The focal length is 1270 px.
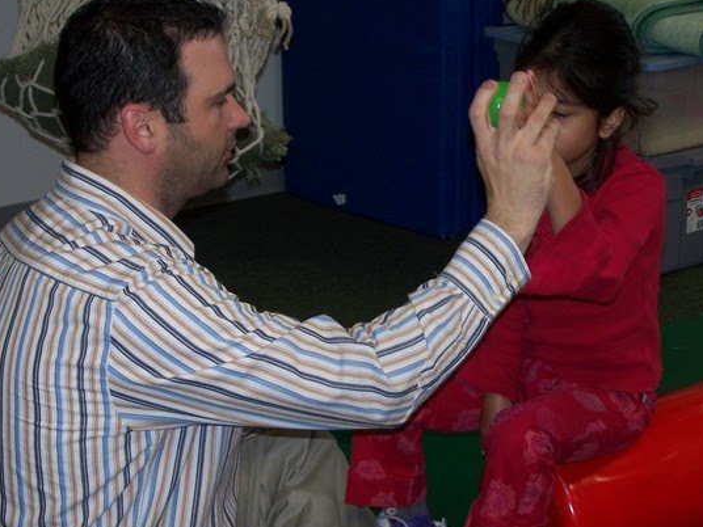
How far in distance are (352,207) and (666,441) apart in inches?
81.3

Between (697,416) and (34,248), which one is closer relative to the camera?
(34,248)

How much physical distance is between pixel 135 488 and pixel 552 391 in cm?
72

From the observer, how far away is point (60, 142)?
116 inches

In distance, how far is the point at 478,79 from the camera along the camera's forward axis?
3.47 metres

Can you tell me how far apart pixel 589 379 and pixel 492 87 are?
57 centimetres

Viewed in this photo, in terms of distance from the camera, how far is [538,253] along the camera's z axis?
167 cm

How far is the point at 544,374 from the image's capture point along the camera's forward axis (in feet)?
6.31

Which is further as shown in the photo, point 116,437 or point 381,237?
point 381,237

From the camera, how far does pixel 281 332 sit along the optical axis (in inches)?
52.2

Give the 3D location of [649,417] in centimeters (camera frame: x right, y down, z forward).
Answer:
(45, 23, 191)

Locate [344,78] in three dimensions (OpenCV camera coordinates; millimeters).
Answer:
(-21, -544, 3722)

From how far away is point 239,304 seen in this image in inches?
52.6

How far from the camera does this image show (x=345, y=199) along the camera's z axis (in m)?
3.86

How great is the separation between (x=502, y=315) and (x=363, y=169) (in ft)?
6.27

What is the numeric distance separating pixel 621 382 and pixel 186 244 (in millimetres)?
733

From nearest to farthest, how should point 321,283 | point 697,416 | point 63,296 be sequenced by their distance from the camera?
point 63,296 < point 697,416 < point 321,283

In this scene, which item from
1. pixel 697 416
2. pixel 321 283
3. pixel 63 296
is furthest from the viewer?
pixel 321 283

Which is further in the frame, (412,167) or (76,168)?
(412,167)

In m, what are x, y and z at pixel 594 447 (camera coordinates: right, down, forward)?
(0.36, 0.27, 1.84)

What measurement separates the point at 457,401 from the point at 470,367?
2.7 inches

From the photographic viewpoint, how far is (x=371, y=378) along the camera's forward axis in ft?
4.40

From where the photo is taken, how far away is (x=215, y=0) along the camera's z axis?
2784 millimetres
